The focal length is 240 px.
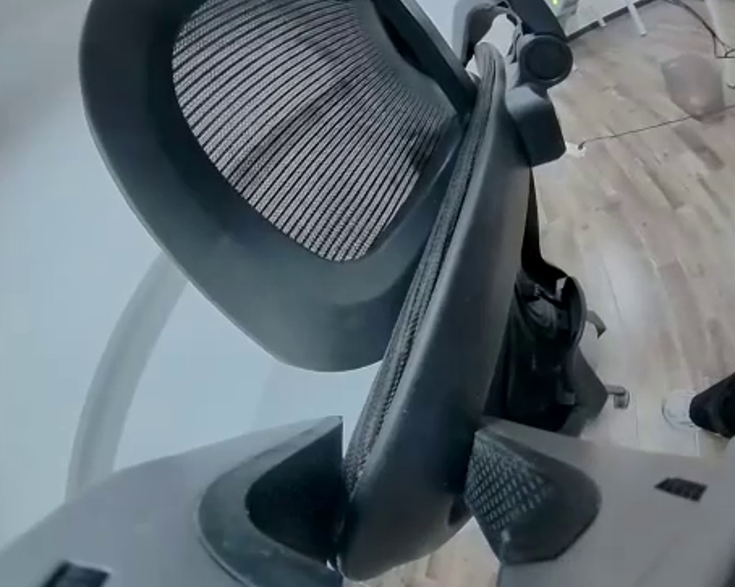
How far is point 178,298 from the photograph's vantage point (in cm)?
96.6

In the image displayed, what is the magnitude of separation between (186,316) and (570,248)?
5.944ft

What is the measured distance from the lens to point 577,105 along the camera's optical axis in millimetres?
1172

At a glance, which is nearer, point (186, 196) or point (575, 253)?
point (186, 196)

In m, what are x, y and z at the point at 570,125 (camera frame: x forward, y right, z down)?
(1.181, 1.394, -1.219)

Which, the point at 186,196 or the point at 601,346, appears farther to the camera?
the point at 601,346

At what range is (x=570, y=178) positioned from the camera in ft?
3.503

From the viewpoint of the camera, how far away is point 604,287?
0.745 m

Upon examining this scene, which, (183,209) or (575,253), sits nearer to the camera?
(183,209)

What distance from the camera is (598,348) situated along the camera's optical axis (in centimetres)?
69.2

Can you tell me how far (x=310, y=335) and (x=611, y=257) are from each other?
1.245 metres

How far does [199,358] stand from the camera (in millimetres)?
958

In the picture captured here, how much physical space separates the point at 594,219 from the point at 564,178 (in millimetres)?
412

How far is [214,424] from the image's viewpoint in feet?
3.005

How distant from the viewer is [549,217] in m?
1.122

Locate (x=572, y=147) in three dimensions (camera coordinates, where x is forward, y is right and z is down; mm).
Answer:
(1120, 1286, -961)

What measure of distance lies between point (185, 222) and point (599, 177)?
1.650 metres
